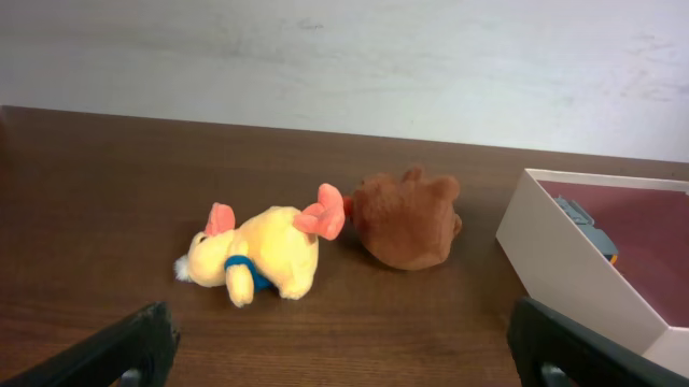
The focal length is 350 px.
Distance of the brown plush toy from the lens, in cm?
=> 32.9 cm
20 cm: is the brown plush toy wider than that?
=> no
